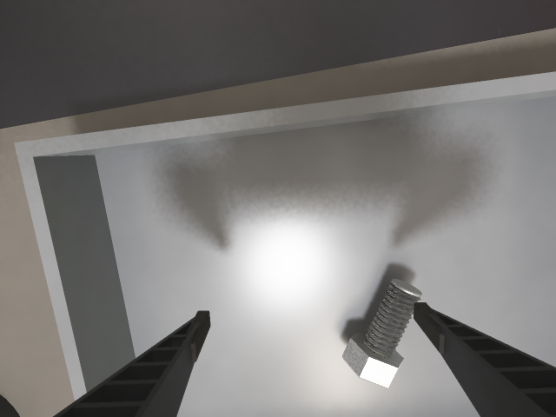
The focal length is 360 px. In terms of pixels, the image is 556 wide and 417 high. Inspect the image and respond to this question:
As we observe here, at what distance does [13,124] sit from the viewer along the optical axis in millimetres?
229

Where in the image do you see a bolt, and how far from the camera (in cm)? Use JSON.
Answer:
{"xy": [383, 336], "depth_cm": 21.3}

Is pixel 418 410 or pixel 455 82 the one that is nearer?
pixel 455 82

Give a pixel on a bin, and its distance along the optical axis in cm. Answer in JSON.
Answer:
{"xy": [304, 242], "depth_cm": 23.0}

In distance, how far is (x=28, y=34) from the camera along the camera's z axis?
22.0cm

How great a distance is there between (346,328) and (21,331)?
8.90 inches

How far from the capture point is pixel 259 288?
0.236m

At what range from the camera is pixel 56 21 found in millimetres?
218

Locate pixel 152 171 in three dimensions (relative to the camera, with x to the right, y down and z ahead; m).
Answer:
(-0.079, -0.023, 0.226)

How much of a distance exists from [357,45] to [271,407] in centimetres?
24.4

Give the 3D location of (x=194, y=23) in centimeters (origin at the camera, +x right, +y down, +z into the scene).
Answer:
(-5.0, -11.1, 21.5)

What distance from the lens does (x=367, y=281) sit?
0.762 ft

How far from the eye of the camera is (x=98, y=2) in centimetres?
21.5

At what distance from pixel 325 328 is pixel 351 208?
8.2 cm

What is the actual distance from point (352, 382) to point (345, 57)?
0.693ft

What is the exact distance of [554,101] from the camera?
8.25 inches

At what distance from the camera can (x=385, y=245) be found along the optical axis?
0.228m

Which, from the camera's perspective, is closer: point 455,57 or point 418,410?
point 455,57
